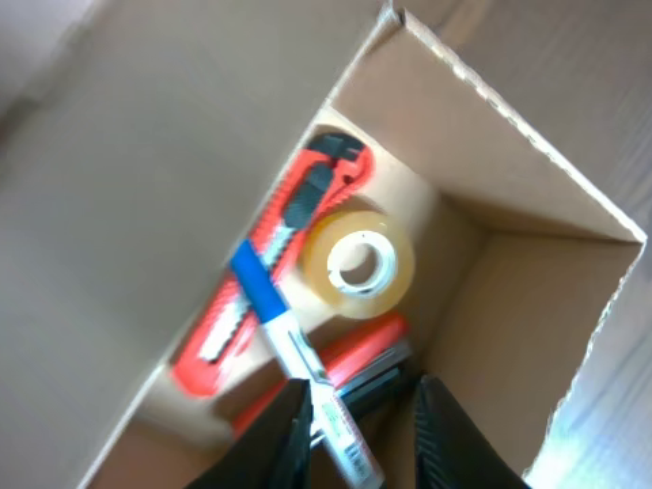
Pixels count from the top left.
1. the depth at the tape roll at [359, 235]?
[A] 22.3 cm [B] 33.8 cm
A
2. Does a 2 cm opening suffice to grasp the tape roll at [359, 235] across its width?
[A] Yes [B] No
B
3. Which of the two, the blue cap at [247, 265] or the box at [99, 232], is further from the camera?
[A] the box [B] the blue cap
B
